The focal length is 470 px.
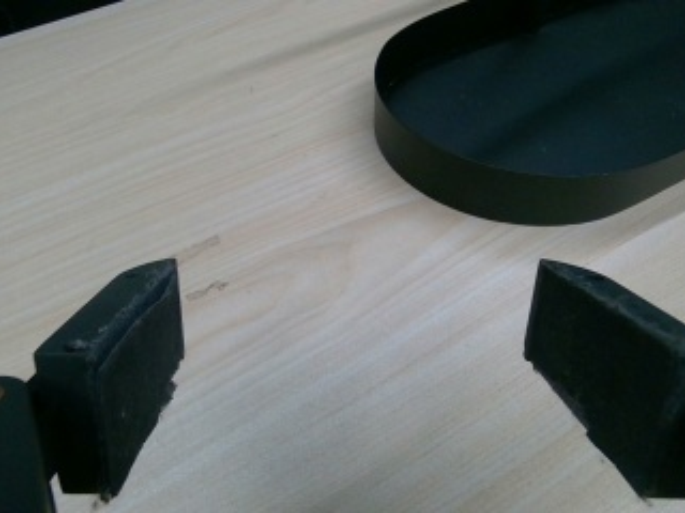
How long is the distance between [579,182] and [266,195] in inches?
5.63

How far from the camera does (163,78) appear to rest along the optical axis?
0.30 m

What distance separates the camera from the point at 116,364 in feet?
0.22

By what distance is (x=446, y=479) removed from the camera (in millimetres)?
157

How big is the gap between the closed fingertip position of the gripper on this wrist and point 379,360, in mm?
78

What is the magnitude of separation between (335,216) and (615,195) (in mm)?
124

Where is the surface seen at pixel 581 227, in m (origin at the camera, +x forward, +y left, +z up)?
(0.217, -0.108, 0.013)

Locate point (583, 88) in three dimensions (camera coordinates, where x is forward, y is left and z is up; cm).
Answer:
(27.3, -13.7, 9.6)

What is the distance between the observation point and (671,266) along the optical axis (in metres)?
0.20

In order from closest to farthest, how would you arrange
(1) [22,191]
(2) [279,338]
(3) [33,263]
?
(2) [279,338]
(3) [33,263]
(1) [22,191]

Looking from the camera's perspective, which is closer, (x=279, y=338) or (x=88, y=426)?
(x=88, y=426)

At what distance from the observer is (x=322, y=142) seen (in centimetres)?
25.9

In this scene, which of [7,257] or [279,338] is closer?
[279,338]

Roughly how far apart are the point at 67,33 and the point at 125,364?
15.12 inches

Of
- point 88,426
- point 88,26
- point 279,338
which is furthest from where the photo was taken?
point 88,26

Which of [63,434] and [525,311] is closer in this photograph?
[63,434]

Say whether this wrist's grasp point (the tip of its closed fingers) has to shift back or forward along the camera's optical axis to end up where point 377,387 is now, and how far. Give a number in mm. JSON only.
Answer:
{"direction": "forward", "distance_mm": 63}

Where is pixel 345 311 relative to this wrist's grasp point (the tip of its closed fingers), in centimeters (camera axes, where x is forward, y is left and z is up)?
(8.2, 0.2, -1.5)

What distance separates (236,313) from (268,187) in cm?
7.5

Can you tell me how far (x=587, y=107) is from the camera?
0.863 ft

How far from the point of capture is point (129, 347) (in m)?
0.07

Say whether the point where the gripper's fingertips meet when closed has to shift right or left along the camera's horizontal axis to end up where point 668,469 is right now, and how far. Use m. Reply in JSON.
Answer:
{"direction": "right", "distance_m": 0.047}

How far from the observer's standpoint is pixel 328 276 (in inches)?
8.14

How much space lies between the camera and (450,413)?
17.0 centimetres

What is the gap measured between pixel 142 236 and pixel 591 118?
244mm

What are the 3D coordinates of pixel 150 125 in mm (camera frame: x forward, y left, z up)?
(276, 117, 80)

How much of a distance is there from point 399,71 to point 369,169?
7.6 cm
